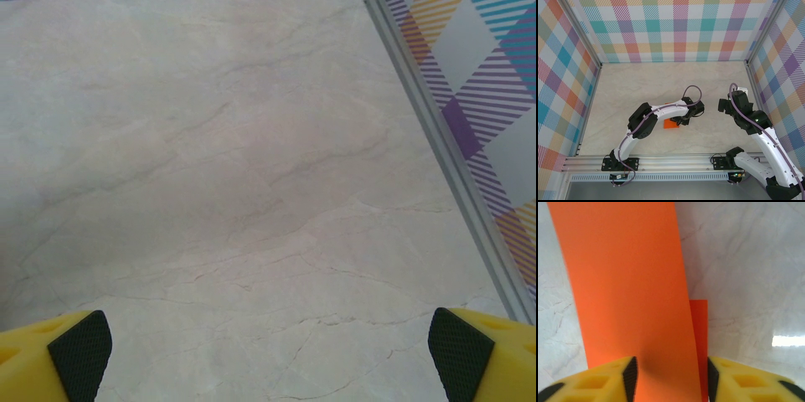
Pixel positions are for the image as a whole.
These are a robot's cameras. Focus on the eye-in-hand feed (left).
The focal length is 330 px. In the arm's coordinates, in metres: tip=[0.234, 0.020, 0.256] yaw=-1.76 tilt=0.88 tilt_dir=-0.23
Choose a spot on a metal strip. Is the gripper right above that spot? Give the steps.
Metal strip: at (435, 134)
Spot straight below the gripper: (256, 343)
Offset right in the picture: about 0.242 m
Offset up in the picture: about 0.257 m
Picture right, in the arm's axes = (cos(yaw), sin(yaw)) = (cos(-1.76), sin(-1.76)) = (-0.188, -0.982)
Picture up, in the arm's axes = (-sin(yaw), cos(yaw)) = (0.982, -0.188)
Move = offset right * picture right + offset up * picture up = 0.242 * (-0.188, -0.982) + 0.257 * (0.982, -0.188) = (0.207, -0.286) m
Target = tip + move = (0.234, 0.020) + (0.207, -0.286) = (0.441, -0.266) m
Distance to move = sqrt(0.207^2 + (-0.286)^2) = 0.353 m
Lined up (within 0.02 m)? 0.353 >= 0.02, so no
